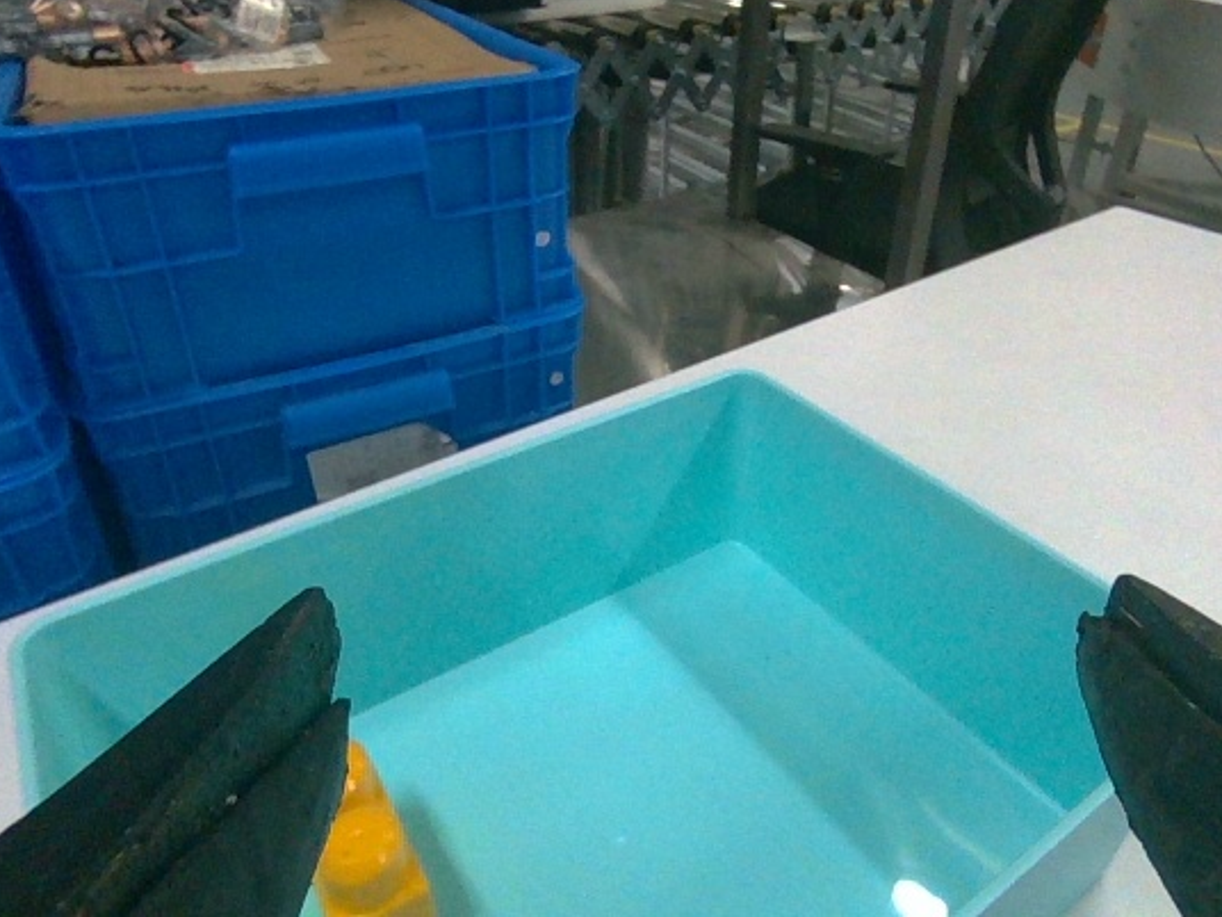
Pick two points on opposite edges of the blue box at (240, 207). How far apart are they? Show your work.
Physical size: about 29.7 cm
Opposite edges: (35, 240), (566, 155)
Size in pixels = sqrt((566 - 35)^2 + (240 - 155)^2) = 538 px
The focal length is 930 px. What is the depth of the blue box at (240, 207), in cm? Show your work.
Depth = focal length * physical size / size in pixels = 930 * 29.7 / 538 = 51.3 cm
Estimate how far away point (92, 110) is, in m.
0.471
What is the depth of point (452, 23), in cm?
73.6
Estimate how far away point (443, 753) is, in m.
0.371
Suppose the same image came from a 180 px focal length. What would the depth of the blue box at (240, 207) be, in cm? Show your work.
Depth = focal length * physical size / size in pixels = 180 * 29.7 / 538 = 9.9 cm
